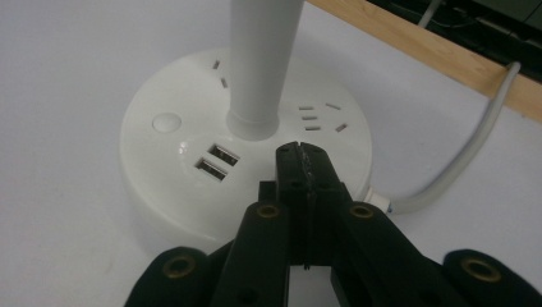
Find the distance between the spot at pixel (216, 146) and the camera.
Approximately 119 mm
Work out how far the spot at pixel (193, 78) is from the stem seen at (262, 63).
Approximately 62 mm
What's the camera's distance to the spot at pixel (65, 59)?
Approximately 177 mm
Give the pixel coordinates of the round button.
(168, 120)
